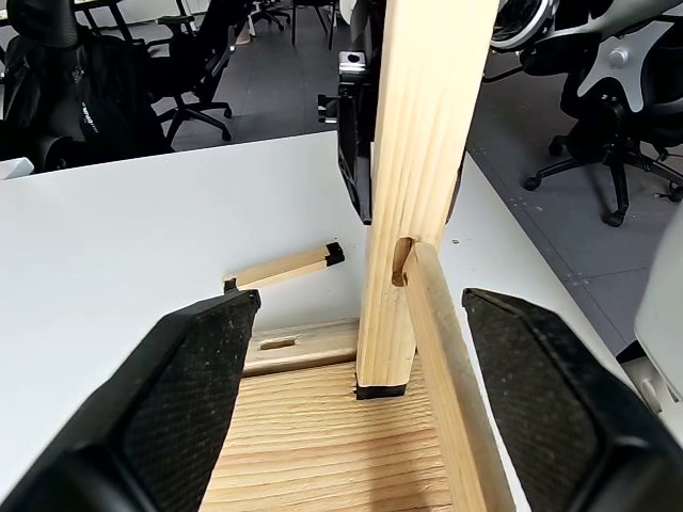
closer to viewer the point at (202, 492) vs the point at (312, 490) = The point at (202, 492).
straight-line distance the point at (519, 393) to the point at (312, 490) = 7 inches.
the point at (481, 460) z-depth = 3 inches.
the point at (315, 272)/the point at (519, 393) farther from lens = The point at (315, 272).
